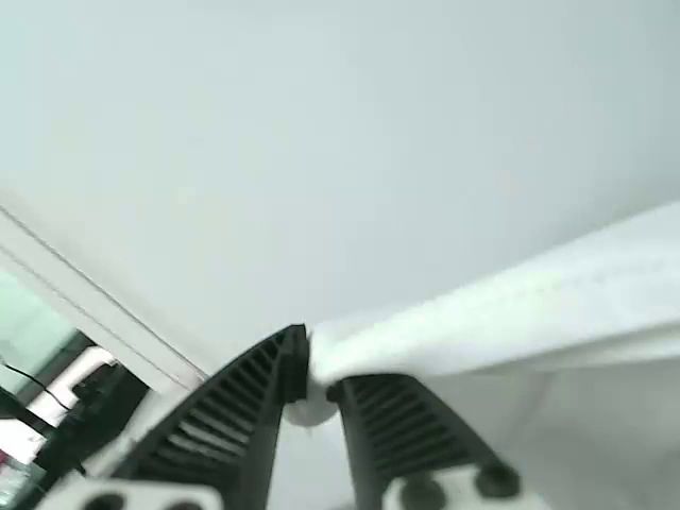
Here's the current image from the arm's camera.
- For this image, determine the depth of the point at (71, 218).
1. 30.4 in
2. 14.1 in
- 2.
- Tell me how far into the scene the point at (95, 16) sits, measured from the camera.
1. 22.0 in
2. 12.8 in
3. 7.4 in
4. 37.7 in
- 2.
- What's the depth of the point at (405, 386) in this frame?
1. 0.9 in
2. 0.4 in
3. 4.3 in
4. 2.0 in
- 3.
- Could you work out the distance between the point at (446, 116) and the point at (336, 56)?
1. 3.7 in
2. 7.4 in
- 1.
- The point at (128, 344) is less than 20 in from camera, true?
1. Yes
2. No
- 1.
- At what distance from the camera does the point at (336, 56) appear?
1. 13.7 in
2. 27.5 in
3. 55.3 in
- 1.
